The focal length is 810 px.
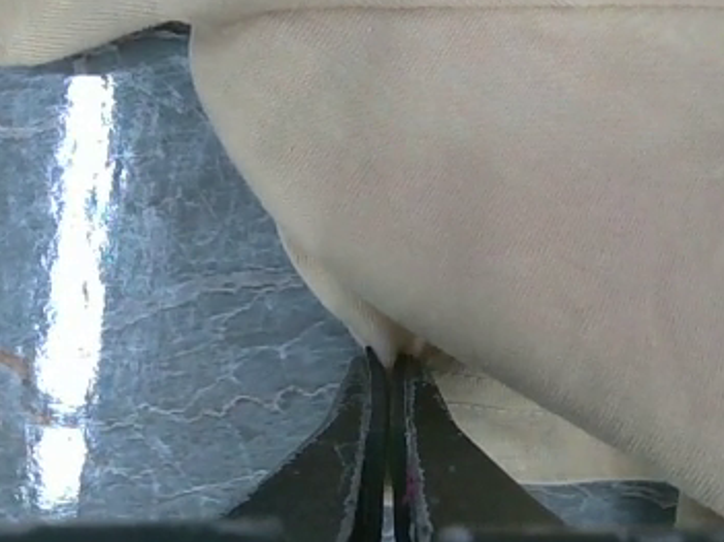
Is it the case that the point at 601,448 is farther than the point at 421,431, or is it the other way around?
the point at 601,448

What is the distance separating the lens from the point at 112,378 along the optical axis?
0.15 metres

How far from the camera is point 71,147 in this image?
14.8cm

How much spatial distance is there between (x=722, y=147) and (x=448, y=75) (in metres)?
0.05

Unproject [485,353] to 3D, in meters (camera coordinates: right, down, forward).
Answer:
(0.024, 0.016, 0.153)

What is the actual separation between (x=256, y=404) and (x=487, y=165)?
0.06 meters

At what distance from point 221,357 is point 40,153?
0.162 ft

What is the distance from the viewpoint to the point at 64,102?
0.15 metres

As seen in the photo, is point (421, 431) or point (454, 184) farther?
point (454, 184)

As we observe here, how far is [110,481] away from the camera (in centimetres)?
15.7

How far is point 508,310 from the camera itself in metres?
0.15

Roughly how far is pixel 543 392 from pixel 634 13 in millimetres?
73

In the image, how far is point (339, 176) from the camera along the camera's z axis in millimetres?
149

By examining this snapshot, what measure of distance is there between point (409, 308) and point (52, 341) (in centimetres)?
6.7

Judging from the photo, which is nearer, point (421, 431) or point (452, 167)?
point (421, 431)

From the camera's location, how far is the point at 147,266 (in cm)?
15.1

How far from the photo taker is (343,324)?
154 mm

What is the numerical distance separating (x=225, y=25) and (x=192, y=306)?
5.2cm

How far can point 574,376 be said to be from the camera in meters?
0.15

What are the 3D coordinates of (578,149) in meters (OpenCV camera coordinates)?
(0.041, -0.023, 0.150)

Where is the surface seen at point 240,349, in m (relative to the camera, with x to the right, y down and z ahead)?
(-0.023, 0.015, 0.154)
